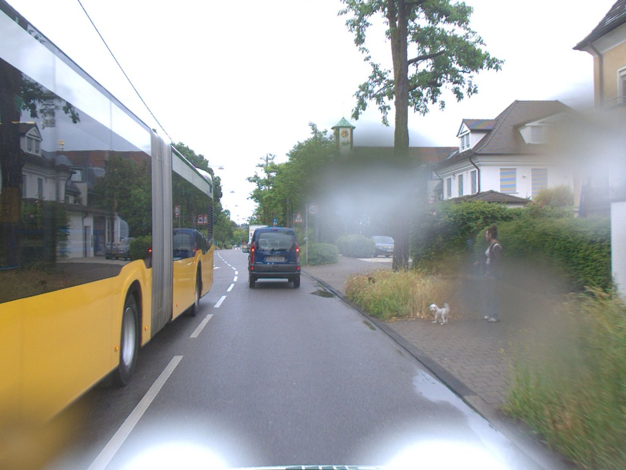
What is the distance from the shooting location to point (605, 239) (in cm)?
1155

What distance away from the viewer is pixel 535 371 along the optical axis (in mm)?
5240

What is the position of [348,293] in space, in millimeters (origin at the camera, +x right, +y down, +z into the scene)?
(900, 1416, 16005)

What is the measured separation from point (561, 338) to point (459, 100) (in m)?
12.7

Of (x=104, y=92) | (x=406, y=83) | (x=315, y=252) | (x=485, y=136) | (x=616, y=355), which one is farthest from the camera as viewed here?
(x=485, y=136)

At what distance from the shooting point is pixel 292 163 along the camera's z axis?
4090 cm

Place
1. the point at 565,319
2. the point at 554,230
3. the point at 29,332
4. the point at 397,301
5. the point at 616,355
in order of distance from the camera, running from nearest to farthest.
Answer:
the point at 29,332 → the point at 616,355 → the point at 565,319 → the point at 397,301 → the point at 554,230

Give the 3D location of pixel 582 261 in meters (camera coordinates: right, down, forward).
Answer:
(5.16, 0.47, 12.18)

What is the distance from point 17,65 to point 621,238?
32.5 feet

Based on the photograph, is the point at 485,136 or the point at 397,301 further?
the point at 485,136

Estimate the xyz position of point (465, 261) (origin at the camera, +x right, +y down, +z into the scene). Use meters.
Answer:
(5.93, 1.00, 24.67)

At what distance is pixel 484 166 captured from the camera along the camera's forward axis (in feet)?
128

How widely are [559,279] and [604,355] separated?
9052 millimetres

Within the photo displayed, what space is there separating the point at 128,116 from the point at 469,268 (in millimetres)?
20179

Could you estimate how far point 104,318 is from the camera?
17.6ft

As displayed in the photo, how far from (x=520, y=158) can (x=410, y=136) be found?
26.5 metres

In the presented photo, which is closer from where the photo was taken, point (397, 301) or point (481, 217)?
point (397, 301)

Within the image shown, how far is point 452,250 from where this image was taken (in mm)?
25002

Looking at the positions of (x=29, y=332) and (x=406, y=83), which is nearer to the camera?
(x=29, y=332)

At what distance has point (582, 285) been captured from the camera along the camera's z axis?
12326 mm

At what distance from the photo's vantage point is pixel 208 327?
35.7 feet

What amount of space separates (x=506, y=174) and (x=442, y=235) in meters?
16.3

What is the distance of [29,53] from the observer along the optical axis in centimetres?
376
